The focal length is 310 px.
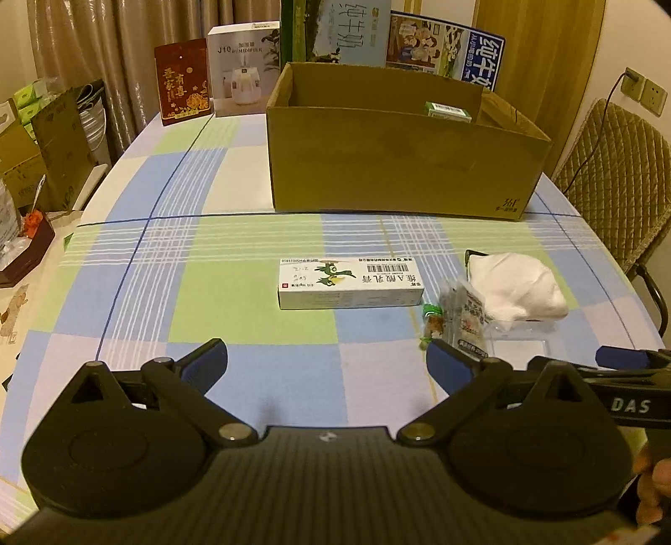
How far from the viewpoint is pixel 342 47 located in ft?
1.565

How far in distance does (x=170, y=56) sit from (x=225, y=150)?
0.245 metres

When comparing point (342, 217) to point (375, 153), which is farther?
point (342, 217)

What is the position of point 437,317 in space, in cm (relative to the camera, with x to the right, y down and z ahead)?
(9.2, 4.4, 24.9)

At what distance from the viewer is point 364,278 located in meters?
0.264

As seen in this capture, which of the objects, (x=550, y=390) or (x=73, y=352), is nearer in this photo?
(x=550, y=390)

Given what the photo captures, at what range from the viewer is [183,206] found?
0.361 m

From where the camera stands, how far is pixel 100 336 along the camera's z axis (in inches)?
9.03

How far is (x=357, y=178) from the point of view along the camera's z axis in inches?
12.89

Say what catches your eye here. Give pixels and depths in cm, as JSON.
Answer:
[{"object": "ointment box", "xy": [349, 289], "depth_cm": 25.6}, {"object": "small green carton", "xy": [446, 111], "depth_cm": 32.3}, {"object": "checked tablecloth", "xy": [252, 318], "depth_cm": 26.2}, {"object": "cardboard box", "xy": [394, 159], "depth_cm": 30.8}]

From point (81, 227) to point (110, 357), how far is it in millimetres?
229

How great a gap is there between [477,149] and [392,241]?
142mm

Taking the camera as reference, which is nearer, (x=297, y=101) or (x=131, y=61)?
(x=297, y=101)

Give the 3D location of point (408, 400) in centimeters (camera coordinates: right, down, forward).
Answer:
(6.1, 10.2, 21.5)

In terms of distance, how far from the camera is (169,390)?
73 millimetres

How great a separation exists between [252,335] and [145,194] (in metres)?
0.278

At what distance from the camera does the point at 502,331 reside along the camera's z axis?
257 millimetres

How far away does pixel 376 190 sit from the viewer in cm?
34.0
